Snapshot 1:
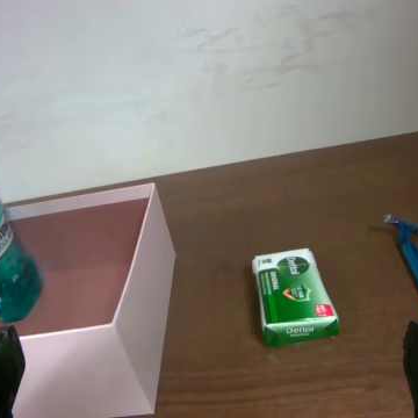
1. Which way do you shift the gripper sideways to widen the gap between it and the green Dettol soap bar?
left
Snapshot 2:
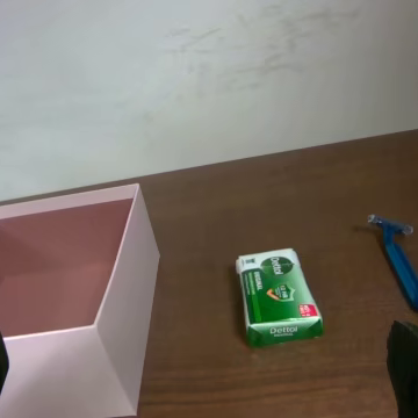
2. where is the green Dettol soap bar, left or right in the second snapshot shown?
right
